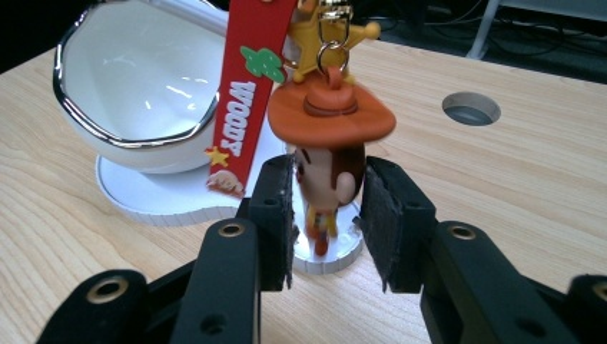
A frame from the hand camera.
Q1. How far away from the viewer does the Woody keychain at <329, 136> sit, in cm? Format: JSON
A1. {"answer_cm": 8.5}

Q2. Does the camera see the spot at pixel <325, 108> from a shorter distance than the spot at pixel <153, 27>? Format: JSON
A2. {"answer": true}

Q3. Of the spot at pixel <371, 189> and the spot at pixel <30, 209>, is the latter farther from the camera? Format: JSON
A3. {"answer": true}

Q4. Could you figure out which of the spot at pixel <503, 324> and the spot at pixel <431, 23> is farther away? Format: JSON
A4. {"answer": "spot at pixel <431, 23>"}

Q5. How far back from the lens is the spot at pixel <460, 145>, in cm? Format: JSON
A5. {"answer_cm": 25.7}

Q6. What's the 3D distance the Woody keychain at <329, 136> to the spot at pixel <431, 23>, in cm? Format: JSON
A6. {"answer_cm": 188.0}

